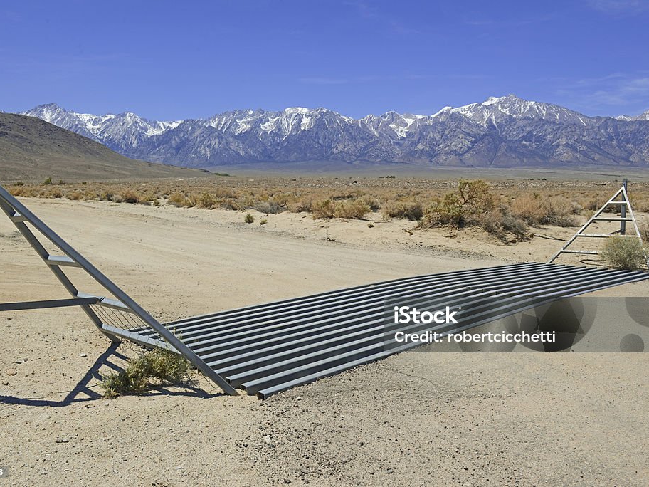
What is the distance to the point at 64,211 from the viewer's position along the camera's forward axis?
24451mm

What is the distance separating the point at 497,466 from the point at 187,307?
5286 millimetres

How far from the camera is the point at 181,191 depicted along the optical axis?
4368cm

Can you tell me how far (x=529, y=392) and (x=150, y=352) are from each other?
129 inches

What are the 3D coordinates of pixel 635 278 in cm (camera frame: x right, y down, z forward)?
(547, 61, 1085)

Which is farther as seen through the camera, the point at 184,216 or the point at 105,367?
the point at 184,216

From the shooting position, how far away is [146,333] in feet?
21.1

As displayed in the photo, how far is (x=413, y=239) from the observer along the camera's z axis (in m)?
16.7

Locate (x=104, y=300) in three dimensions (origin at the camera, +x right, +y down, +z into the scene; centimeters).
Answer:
(-203, 53, 560)

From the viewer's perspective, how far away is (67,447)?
385cm

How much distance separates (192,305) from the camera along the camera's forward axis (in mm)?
8340

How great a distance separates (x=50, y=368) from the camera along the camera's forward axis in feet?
17.9

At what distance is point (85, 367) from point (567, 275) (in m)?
8.32

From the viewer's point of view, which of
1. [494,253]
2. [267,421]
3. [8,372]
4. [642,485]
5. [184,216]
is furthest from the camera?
[184,216]

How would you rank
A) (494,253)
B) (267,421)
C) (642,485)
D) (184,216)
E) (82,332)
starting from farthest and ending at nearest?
(184,216), (494,253), (82,332), (267,421), (642,485)

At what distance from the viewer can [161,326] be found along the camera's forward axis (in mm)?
4799

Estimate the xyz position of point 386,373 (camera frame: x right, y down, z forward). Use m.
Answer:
(0.55, 1.15, 5.42)

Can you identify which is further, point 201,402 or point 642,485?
point 201,402

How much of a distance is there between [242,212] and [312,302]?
16.7 metres

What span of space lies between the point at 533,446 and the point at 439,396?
0.99 meters

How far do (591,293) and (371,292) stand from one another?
3265 millimetres

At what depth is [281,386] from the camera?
499cm

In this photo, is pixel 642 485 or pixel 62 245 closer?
pixel 642 485
